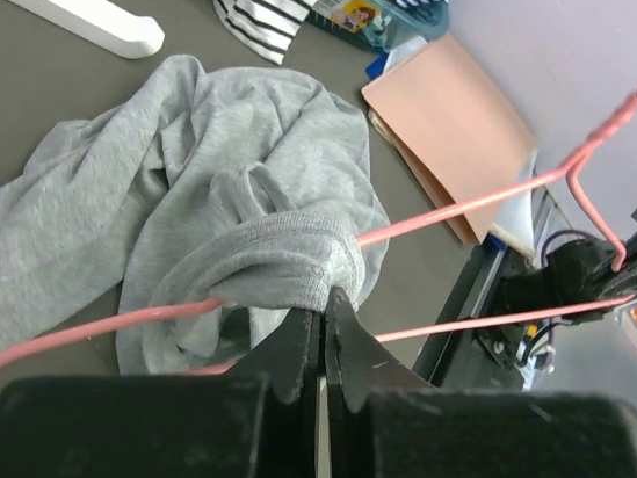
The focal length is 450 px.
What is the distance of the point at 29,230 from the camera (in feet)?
0.823

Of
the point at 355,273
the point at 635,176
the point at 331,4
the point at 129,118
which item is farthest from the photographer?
the point at 635,176

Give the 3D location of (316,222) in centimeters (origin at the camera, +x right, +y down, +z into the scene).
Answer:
(-0.1, -0.6, 15.1)

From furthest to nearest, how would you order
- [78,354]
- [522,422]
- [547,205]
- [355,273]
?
1. [547,205]
2. [78,354]
3. [355,273]
4. [522,422]

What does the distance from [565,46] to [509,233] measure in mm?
302

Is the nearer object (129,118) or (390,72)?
(129,118)

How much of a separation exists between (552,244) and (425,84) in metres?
0.342

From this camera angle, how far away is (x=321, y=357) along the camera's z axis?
0.108 metres

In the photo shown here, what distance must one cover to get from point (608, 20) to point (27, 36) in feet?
2.326

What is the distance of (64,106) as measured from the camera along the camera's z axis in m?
0.321

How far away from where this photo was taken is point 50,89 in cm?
31.8

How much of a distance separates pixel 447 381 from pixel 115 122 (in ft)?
1.293

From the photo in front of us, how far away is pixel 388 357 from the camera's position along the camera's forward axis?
89mm

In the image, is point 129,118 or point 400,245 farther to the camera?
point 400,245

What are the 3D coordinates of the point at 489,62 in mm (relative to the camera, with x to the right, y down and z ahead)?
(280, -291, 739)

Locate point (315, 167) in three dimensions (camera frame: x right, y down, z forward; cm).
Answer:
(-0.3, -6.5, 41.5)

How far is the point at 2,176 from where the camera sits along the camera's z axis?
0.282 meters

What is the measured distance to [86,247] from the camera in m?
0.278

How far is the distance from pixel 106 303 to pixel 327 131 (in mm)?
243

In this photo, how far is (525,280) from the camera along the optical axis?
563mm

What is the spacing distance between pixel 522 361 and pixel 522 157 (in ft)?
1.060

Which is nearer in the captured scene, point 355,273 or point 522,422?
point 522,422

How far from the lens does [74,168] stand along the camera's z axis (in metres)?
0.274
